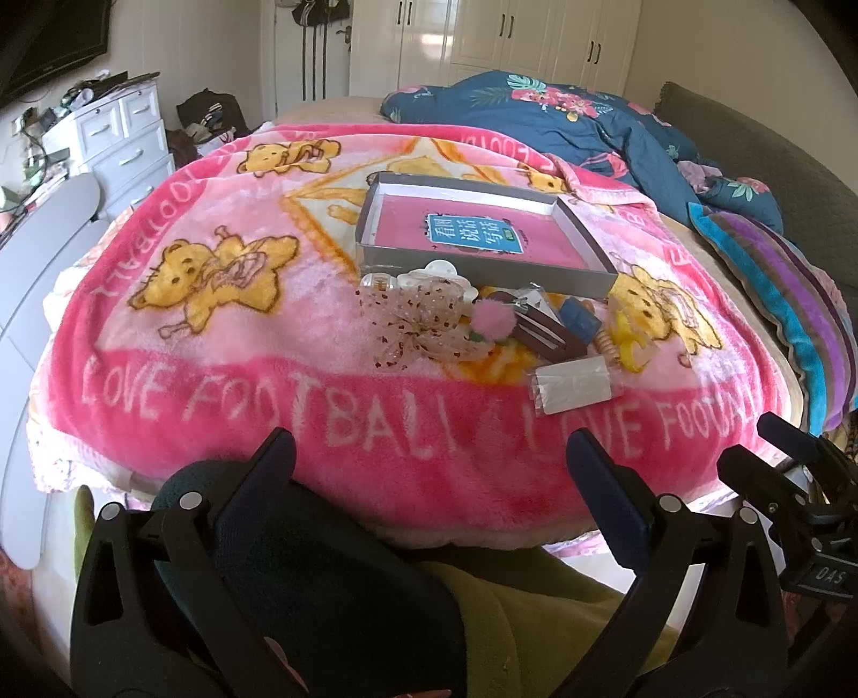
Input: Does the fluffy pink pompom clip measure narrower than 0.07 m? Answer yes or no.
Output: yes
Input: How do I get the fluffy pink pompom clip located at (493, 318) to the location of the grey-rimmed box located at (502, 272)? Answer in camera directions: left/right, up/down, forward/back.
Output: right by 0.023 m; up by 0.053 m; forward by 0.062 m
